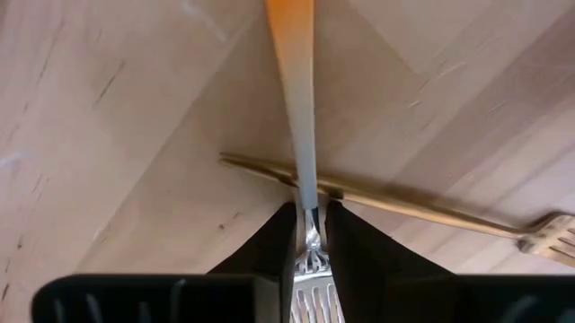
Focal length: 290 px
From the hand's current position, the gold fork near (545, 239) is to the right.
Depth-wise, along the approach, the gold fork near (545, 239) lies in front of the fingers by 15 mm.
In my own camera frame, to point at the gold fork near (545, 239) I have to go down.
